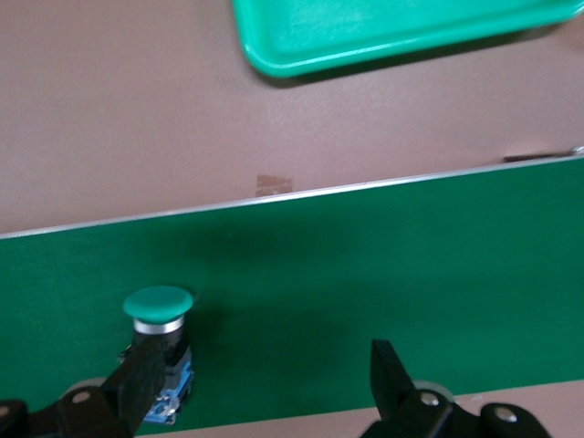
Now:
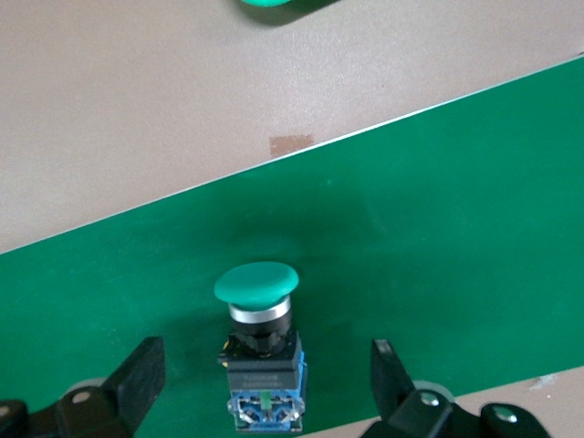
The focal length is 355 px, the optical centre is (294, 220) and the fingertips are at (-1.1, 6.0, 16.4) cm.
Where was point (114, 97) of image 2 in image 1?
[132, 116]
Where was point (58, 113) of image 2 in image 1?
[81, 120]
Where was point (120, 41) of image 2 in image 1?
[148, 73]
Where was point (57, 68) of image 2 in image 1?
[89, 84]
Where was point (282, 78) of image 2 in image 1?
[276, 130]
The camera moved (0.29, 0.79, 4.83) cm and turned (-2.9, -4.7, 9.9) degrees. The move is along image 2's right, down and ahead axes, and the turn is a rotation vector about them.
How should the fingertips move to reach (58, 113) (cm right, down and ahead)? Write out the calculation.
Match in image 1: (81, 120)
Lens distortion: small
With the camera's turn undone = (81, 120) rotated by (2.9, 4.7, -9.9) degrees = (102, 140)
Disparity in x = 102 - 58 = 44 px
Pixels from centre = 102 - 294 = -192 px
Depth = (focal length * move right - pixels from centre * move ahead) / disparity = (355 * 0.29 - (-192) * 4.83) / 44 = (102.95 - (-927.36)) / 44 = 1030.31 / 44 = 23.4 cm
Right of the camera: about -15.8 cm
Down from the camera: about -7.2 cm
From the fingertips = (right, down, depth) - fingertips = (-15.8, -7.2, 23.4) - (-1.1, 6.0, 16.4) = (-14.7, -13.2, 7.0) cm
Between the fingers? no
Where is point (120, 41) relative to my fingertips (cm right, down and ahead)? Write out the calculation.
Match in image 1: (148, 73)
Lens distortion: small
With the camera's turn undone = (148, 73) rotated by (2.9, 4.7, -9.9) degrees = (154, 82)
Disparity in y = 82 - 41 = 41 px
Pixels from centre = 82 - 220 = -138 px
Depth = (focal length * move down - pixels from centre * move ahead) / disparity = (355 * 0.79 - (-138) * 4.83) / 41 = (280.45 - (-666.54)) / 41 = 946.99 / 41 = 23.1 cm
Right of the camera: about -11.5 cm
Down from the camera: about -11.8 cm
From the fingertips = (right, down, depth) - fingertips = (-11.5, -11.8, 23.1) - (-1.1, 6.0, 16.4) = (-10.4, -17.8, 6.7) cm
Between the fingers? no
